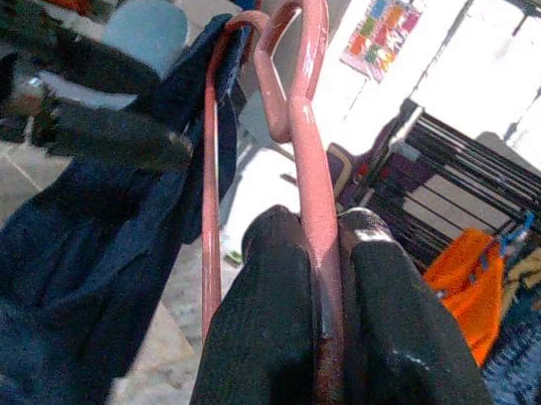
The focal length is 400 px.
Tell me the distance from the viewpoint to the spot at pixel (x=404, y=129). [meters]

0.911 meters

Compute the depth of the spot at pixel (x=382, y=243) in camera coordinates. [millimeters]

73 millimeters

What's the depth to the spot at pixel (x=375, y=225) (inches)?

3.2 inches

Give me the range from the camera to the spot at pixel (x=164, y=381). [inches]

39.2 inches

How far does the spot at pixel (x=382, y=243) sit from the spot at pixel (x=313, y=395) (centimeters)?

2.9 centimeters

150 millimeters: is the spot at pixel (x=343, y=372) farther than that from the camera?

No

